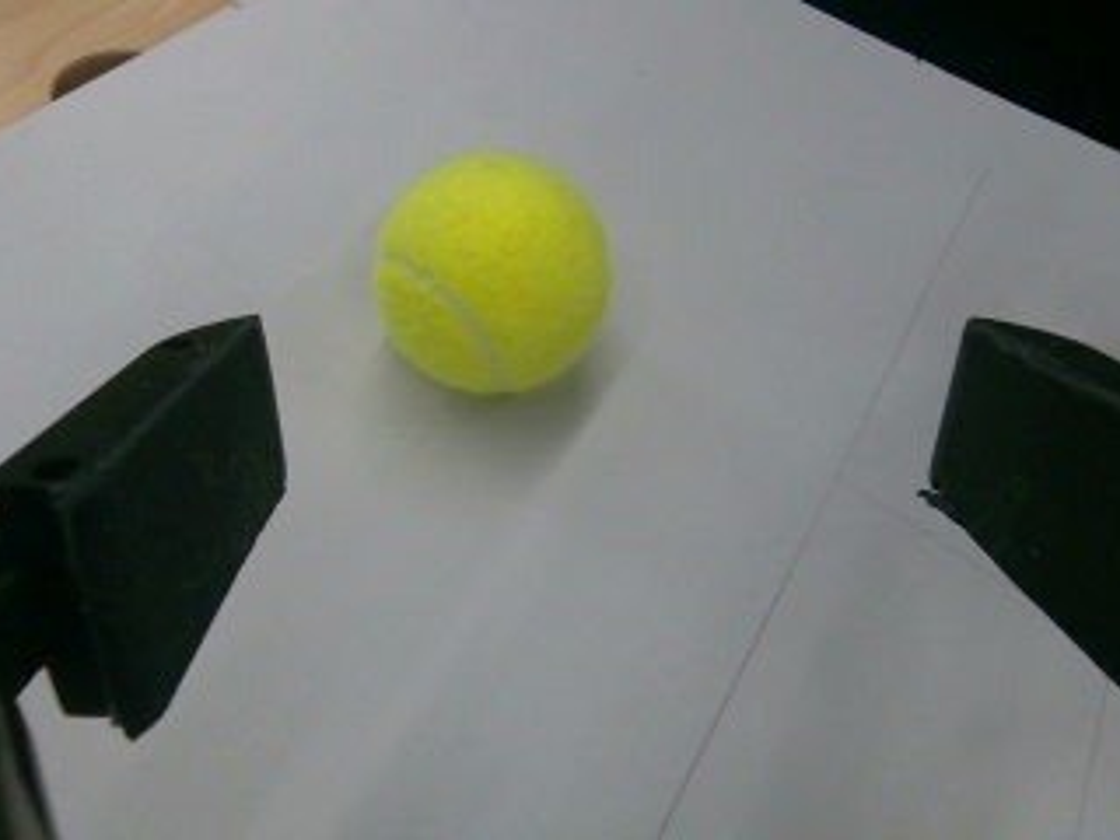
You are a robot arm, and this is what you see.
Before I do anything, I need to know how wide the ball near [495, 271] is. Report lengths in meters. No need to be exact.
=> 0.06m
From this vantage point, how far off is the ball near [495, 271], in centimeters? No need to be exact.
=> 19cm
